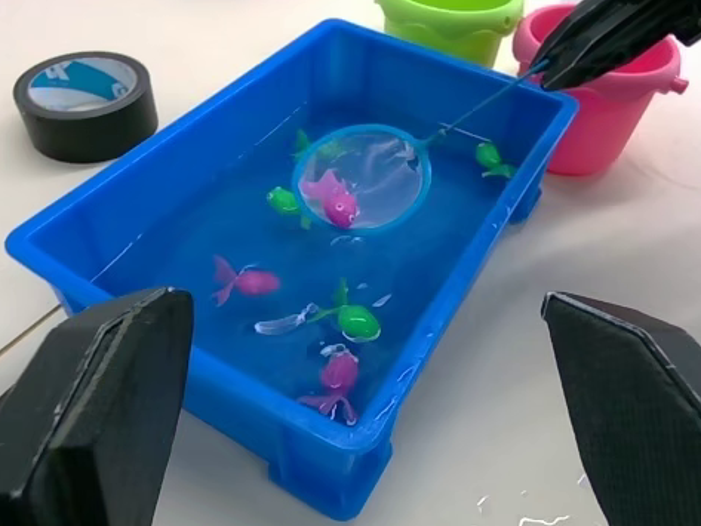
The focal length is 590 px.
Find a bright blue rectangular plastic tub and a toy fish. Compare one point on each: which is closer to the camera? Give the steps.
Bright blue rectangular plastic tub: at (346, 68), depth ~ 44.3 cm
Toy fish: at (257, 283), depth ~ 32.4 cm
Depths: 32.4 < 44.3
Closer to the camera: toy fish
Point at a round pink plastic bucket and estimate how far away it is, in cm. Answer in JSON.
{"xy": [615, 113], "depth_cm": 40.0}
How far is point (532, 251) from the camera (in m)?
0.389
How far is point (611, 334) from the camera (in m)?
0.078
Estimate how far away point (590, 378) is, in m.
0.084
